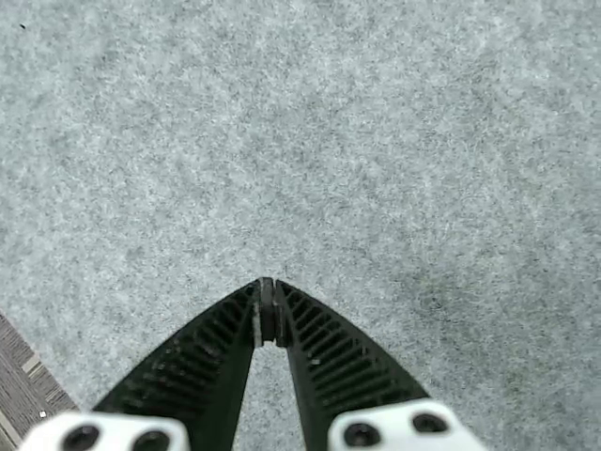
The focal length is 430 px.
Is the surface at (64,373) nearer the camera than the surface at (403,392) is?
no
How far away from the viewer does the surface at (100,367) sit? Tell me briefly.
22.3 centimeters from the camera.
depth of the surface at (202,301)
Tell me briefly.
It's 21.4 centimeters away.
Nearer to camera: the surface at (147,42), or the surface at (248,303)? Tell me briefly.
I'd say the surface at (248,303).
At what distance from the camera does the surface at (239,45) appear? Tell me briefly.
About 20.8 centimeters.
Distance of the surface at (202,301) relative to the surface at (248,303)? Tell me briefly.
Roughly 9.8 centimeters.
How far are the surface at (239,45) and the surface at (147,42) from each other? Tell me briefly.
4.7 centimeters or so.
